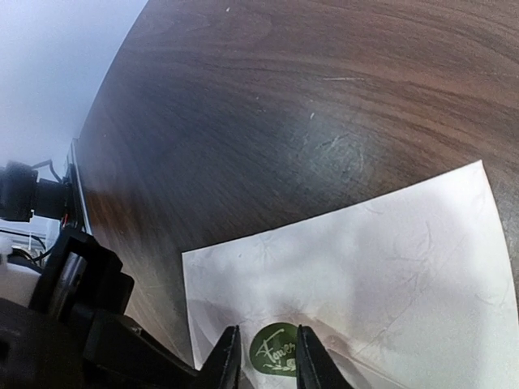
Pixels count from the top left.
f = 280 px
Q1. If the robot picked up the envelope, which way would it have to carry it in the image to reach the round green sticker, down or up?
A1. down

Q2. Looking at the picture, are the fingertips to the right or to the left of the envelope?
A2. left

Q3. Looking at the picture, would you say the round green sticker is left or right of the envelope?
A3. left

